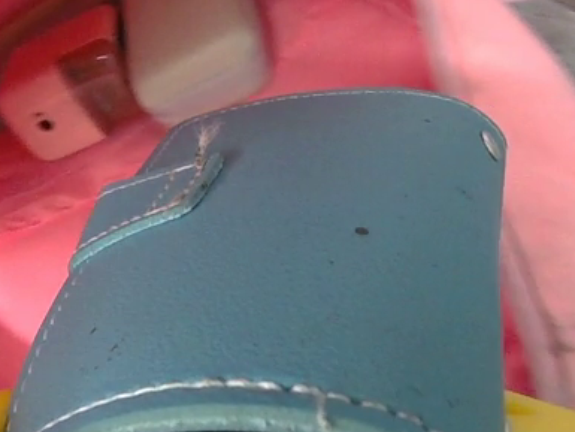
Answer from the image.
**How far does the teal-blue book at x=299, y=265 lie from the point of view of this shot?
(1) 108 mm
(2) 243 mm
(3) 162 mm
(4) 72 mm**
(4) 72 mm

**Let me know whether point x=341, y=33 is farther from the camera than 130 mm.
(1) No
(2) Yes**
(2) Yes

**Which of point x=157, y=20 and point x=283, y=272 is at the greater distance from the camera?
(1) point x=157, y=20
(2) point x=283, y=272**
(1) point x=157, y=20

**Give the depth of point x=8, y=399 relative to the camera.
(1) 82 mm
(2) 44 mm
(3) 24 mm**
(1) 82 mm

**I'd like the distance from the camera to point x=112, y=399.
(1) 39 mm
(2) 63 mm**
(2) 63 mm

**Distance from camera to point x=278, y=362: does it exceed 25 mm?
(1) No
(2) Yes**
(2) Yes

